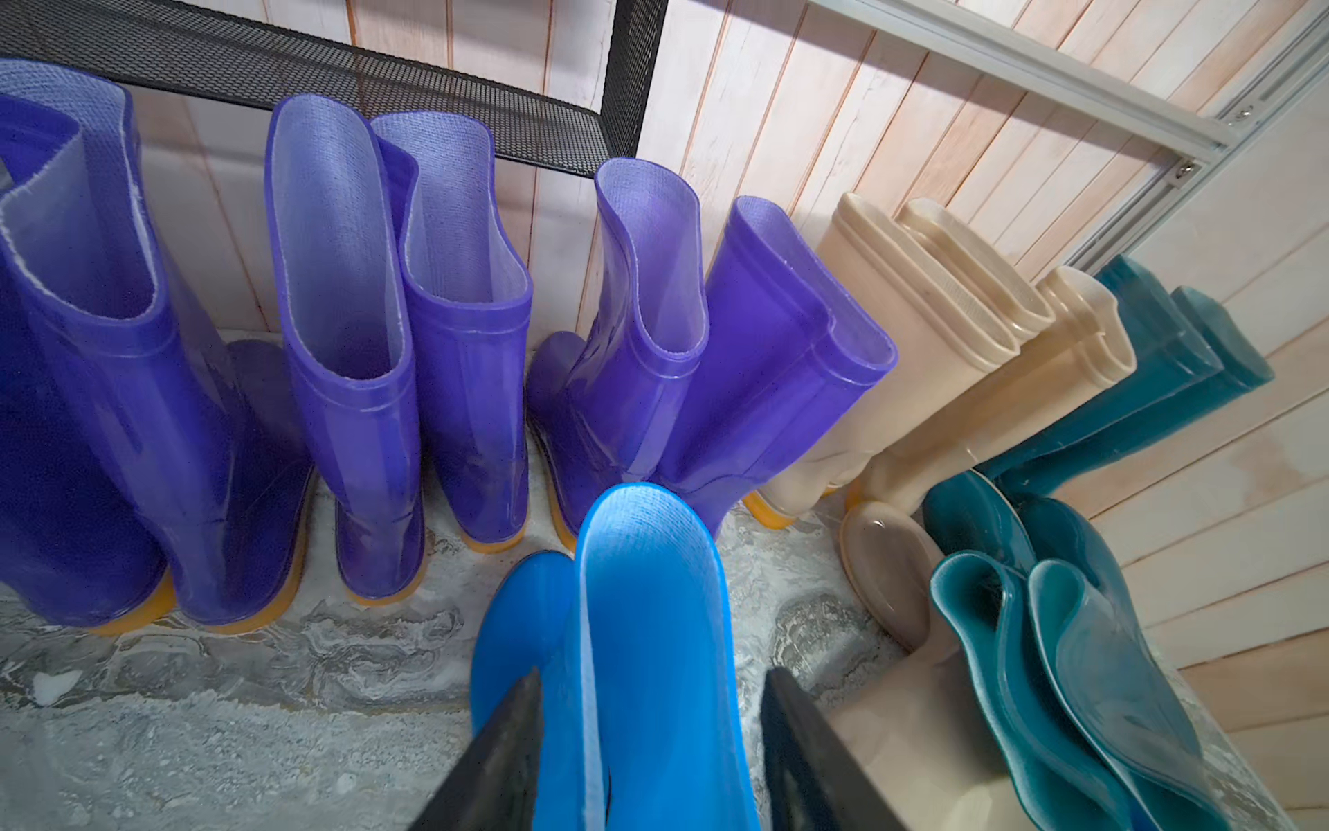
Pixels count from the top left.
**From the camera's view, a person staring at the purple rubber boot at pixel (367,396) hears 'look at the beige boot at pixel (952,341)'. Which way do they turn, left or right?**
right

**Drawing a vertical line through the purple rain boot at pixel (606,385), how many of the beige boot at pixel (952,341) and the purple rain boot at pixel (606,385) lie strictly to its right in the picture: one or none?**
one

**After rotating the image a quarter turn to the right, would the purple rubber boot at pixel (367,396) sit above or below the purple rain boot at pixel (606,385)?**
above

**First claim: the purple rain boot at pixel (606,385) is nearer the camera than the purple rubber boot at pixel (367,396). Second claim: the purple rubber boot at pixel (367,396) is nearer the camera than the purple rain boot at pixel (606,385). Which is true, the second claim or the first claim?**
the second claim

